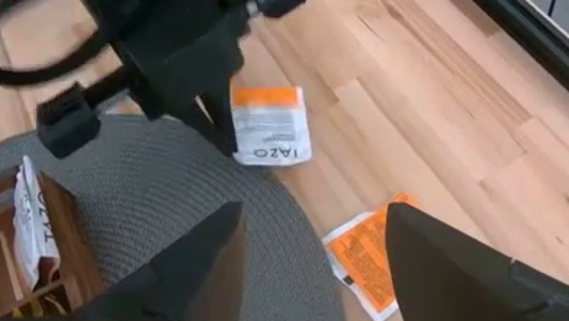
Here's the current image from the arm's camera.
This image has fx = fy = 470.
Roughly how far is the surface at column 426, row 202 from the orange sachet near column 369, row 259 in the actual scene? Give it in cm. Around 6.0 cm
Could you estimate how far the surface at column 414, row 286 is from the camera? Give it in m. Around 0.092 m
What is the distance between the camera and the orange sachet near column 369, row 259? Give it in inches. Around 12.8 in
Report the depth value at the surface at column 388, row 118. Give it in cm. Around 37.1 cm
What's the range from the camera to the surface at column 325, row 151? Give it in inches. Around 14.3 in
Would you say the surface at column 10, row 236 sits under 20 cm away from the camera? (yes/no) No
